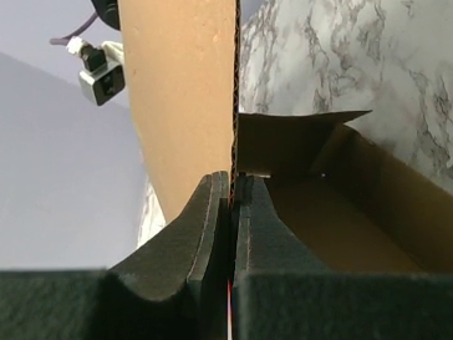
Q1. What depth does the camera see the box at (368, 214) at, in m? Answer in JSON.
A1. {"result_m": 0.432}

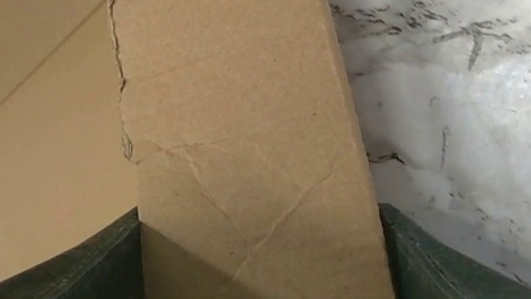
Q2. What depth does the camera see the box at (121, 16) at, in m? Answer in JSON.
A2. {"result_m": 0.148}

